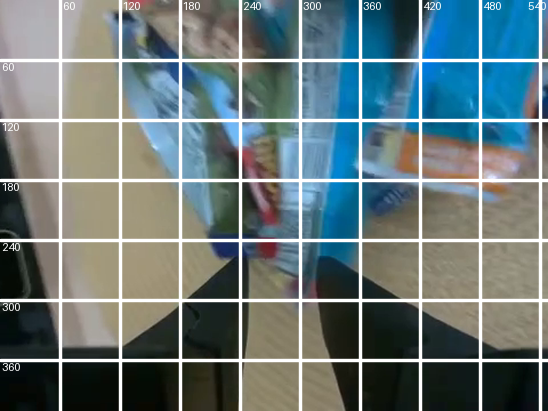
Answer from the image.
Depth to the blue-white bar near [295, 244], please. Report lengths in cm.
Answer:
11.8cm
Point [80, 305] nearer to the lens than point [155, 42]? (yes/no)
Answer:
No
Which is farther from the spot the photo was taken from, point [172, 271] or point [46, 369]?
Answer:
Point [172, 271]
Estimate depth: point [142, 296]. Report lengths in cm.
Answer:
18.9cm
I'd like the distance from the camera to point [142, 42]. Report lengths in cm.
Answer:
16.0cm
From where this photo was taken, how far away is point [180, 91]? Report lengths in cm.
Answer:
16.1cm
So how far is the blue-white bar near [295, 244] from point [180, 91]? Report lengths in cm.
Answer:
9.0cm
